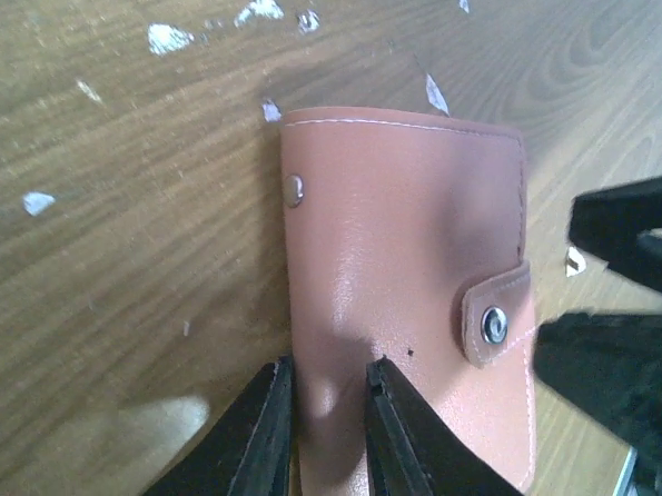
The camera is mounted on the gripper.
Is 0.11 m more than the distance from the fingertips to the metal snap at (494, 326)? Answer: yes
